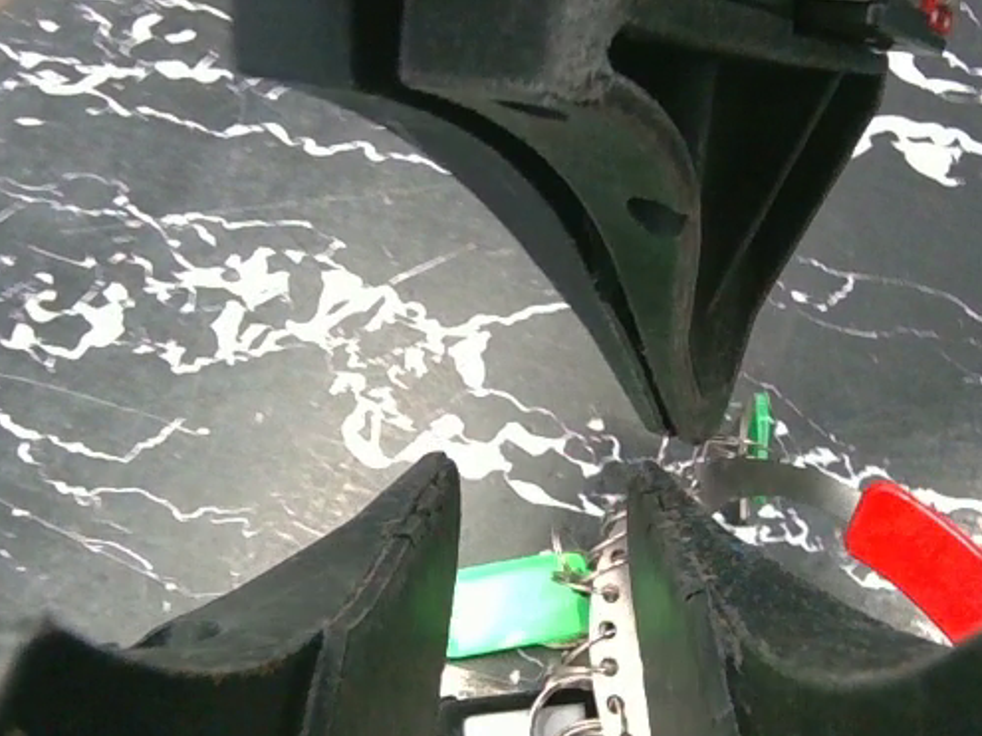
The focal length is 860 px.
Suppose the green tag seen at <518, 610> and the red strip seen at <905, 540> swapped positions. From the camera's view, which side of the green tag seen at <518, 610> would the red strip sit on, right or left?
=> Left.
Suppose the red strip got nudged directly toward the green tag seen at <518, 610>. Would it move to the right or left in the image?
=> Left.
